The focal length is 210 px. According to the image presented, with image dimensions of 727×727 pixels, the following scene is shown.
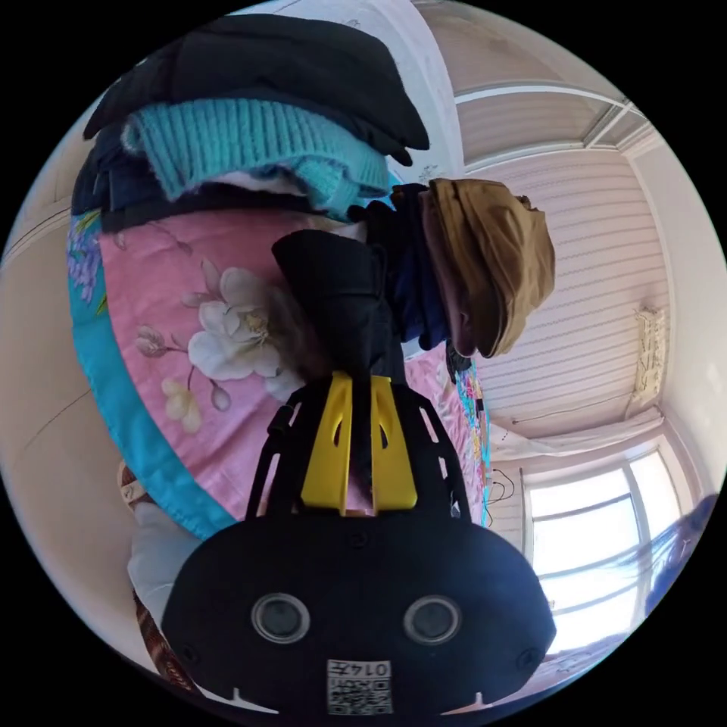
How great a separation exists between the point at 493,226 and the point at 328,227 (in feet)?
0.804

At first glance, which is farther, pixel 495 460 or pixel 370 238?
pixel 495 460

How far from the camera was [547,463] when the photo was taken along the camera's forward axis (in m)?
1.622

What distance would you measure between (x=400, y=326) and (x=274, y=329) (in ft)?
0.561

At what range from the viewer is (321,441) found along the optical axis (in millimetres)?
79

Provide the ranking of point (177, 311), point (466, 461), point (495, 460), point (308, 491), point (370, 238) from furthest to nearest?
point (495, 460) > point (466, 461) > point (370, 238) > point (177, 311) > point (308, 491)

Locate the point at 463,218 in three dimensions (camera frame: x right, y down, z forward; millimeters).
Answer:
(118, -181, 200)

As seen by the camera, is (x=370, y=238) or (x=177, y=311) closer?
(x=177, y=311)

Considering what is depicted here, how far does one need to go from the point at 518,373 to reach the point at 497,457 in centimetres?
93.4

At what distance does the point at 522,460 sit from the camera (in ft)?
5.956

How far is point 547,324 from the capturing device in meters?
1.436

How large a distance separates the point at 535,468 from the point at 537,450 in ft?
0.638

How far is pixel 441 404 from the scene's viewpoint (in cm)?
63.9

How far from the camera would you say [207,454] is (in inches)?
5.49

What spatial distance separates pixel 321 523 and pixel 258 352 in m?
0.169

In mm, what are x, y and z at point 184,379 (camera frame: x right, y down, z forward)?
(-142, 7, 132)

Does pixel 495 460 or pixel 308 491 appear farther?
pixel 495 460

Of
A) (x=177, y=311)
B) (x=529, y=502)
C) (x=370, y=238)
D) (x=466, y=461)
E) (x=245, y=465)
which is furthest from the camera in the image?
(x=529, y=502)

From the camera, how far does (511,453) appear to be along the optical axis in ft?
6.135

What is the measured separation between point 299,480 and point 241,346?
0.148m

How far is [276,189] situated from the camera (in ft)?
0.553

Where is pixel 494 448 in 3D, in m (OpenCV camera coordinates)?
(1.397, 0.839, 1.960)

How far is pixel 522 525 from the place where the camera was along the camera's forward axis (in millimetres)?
1263
